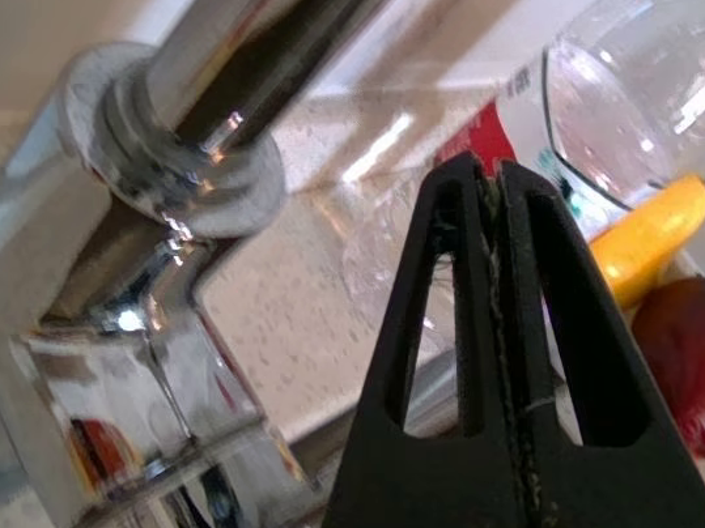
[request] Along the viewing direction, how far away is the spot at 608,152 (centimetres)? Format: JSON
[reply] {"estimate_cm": 27.4}
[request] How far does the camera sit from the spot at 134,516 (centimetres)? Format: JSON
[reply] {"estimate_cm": 16.0}
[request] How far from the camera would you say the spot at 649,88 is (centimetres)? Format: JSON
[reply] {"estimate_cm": 26.7}
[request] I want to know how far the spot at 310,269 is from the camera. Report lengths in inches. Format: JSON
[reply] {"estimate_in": 13.4}
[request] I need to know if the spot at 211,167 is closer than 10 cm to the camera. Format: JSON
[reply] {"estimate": false}
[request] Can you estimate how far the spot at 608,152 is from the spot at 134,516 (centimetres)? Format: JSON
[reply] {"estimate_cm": 18.9}
